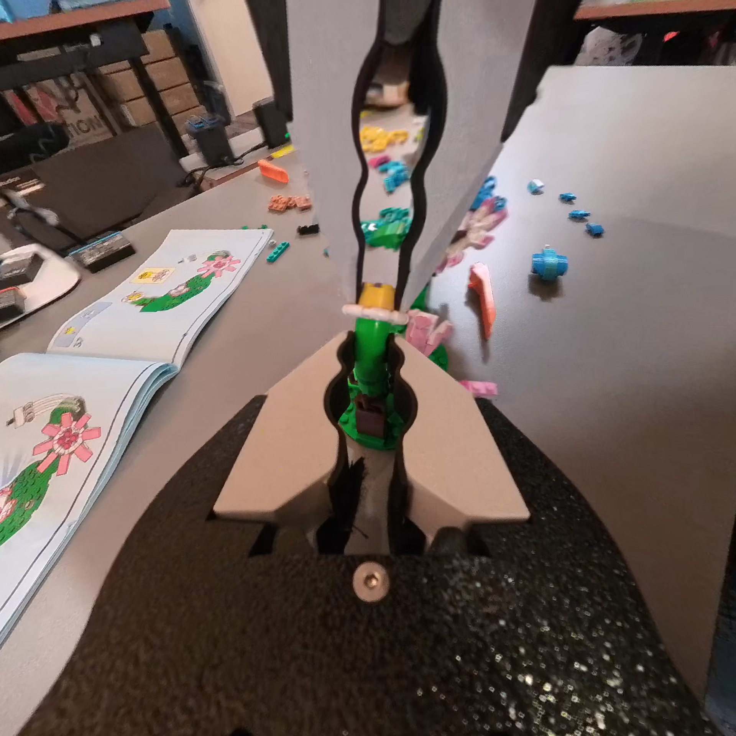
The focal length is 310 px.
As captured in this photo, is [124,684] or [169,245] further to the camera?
[169,245]

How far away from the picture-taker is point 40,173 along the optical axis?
0.399 meters

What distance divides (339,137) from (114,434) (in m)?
0.202

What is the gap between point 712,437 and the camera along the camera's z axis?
0.157m

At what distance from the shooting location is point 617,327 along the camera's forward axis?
20.6 centimetres

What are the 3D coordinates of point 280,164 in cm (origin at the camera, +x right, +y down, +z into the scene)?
(-13.3, -30.8, 46.8)

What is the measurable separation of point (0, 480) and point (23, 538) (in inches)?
1.84

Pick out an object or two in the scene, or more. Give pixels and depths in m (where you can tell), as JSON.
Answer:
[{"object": "pink bud", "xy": [426, 332], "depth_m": 0.171}, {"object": "open instruction booklet", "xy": [159, 294], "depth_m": 0.284}, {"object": "pink brick", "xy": [478, 388]}, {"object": "white petal ring", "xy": [374, 314]}, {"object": "green stem", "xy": [368, 350], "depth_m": 0.132}]

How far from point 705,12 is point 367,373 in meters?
2.037

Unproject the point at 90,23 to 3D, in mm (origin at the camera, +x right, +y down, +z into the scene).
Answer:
(-971, -1203, 1080)

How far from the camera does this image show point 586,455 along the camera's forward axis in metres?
0.158

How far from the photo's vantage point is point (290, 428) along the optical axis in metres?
0.084

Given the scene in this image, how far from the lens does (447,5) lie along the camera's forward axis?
8.1 centimetres

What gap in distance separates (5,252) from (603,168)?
28.48 inches

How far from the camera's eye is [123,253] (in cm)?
33.8

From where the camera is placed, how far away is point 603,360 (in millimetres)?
192

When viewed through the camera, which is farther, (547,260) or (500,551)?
(547,260)

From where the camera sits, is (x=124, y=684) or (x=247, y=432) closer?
(x=124, y=684)
